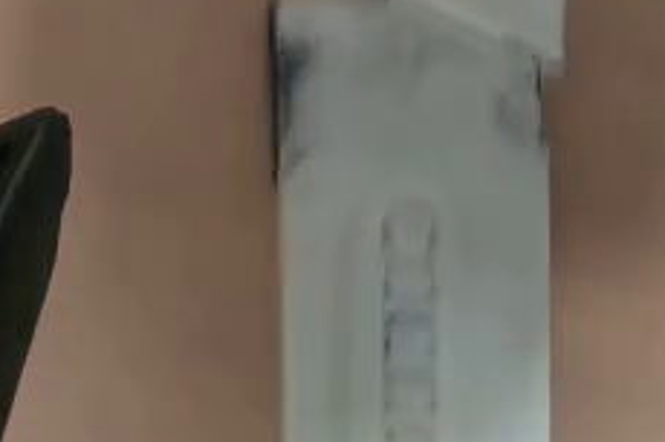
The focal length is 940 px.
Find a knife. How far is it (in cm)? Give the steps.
Position in the image: (414, 420)
Edges: (273, 135), (547, 153)
Span in the image = sqrt((547 - 273)^2 + (153 - 135)^2) = 275 px
Physical span: about 4.6 cm
Depth = focal length * physical span / span in the image = 940 * 4.6 / 275 = 15.7 cm
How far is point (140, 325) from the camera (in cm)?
16.5
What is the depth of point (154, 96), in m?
0.171
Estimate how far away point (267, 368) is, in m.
0.165
